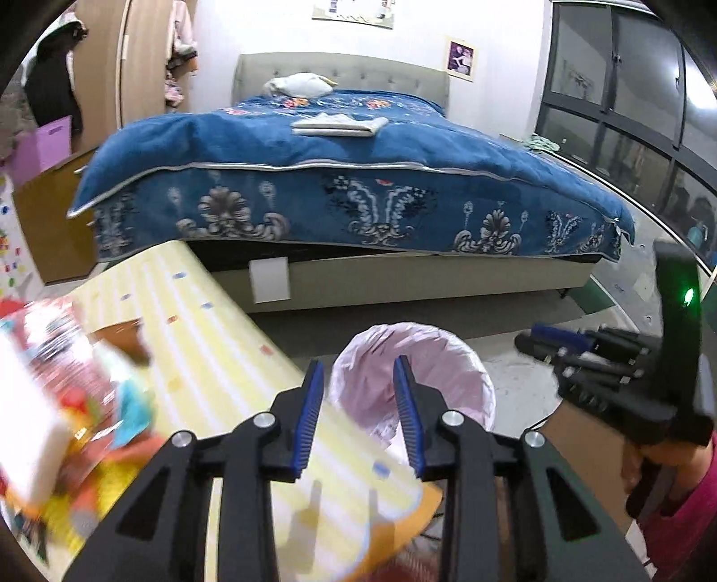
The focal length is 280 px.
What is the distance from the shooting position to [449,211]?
54.9 centimetres

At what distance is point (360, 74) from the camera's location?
172.8 cm

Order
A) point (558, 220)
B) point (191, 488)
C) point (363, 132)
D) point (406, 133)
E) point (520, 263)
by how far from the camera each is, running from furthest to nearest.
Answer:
point (520, 263) → point (558, 220) → point (406, 133) → point (363, 132) → point (191, 488)

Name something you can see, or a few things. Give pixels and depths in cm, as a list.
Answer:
- blue patterned cover (359,179): 46.5 cm

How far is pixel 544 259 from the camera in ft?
2.56

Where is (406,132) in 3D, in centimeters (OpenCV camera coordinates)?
(9.4, -33.2, 46.1)

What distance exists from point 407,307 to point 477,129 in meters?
2.49

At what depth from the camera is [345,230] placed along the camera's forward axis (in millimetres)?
532

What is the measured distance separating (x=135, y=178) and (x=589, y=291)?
2.02 m

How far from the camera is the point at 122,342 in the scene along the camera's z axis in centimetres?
19.5

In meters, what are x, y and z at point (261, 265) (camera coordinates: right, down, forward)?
(-0.205, -0.078, 0.560)

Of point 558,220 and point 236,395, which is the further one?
point 558,220

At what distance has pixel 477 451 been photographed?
62 mm

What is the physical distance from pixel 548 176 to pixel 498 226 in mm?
212

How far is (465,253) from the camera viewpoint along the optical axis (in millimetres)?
650

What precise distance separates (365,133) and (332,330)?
55.9 centimetres

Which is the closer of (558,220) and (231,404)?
(231,404)

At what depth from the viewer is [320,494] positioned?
5.95 inches
